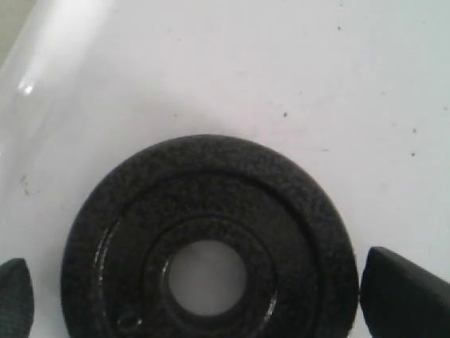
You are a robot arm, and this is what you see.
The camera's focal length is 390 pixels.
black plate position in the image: <209, 268>
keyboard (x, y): No keyboard in this image.
